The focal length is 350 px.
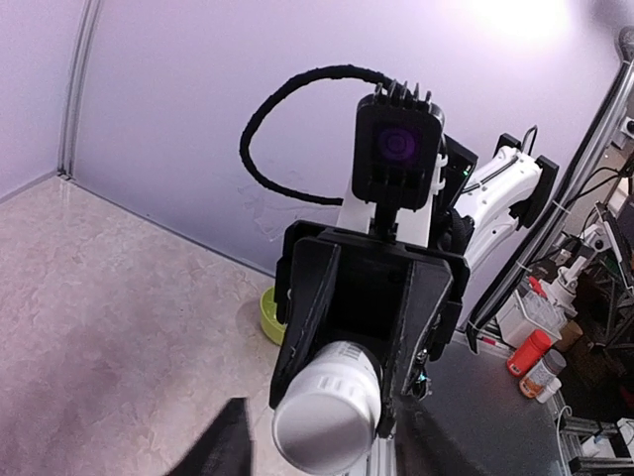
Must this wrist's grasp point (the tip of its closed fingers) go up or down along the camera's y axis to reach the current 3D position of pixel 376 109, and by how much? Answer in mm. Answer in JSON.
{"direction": "up", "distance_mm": 100}

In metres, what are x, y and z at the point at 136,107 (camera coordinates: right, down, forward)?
(-0.373, -0.268, 0.619)

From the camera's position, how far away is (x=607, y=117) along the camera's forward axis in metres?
0.473

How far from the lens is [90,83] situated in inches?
23.72

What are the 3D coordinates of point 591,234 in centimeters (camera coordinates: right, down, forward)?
(59.2, -0.9, 59.6)

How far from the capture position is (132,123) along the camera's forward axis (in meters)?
0.635

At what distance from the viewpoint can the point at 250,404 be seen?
40.9cm

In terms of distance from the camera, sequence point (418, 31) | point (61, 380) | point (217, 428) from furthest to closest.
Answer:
1. point (418, 31)
2. point (61, 380)
3. point (217, 428)

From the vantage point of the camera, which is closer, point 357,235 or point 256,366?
point 357,235

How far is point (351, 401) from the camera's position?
8.5 cm

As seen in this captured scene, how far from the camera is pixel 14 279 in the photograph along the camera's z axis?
0.379 meters

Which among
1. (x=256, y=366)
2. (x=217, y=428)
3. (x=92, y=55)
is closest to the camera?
(x=217, y=428)

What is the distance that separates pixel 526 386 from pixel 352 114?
0.652 metres

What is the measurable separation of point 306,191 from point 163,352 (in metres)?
0.383

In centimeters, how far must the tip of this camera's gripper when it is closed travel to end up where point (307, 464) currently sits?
1.7

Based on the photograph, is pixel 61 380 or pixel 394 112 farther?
pixel 61 380

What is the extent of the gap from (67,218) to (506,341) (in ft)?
3.255

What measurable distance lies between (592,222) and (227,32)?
802 mm

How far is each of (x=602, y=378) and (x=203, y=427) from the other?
3098mm

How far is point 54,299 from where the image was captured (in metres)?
0.395

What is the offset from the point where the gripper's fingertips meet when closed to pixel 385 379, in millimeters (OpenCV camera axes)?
(22, -2, 19)

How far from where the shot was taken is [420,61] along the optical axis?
521mm

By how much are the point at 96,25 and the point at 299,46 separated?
0.452m

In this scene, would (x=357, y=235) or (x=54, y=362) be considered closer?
(x=357, y=235)

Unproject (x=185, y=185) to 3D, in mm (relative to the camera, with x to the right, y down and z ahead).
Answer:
(-272, -108, 682)

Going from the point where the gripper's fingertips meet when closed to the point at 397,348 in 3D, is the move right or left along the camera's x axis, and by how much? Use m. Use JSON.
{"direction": "right", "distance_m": 0.028}

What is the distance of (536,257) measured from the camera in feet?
2.032
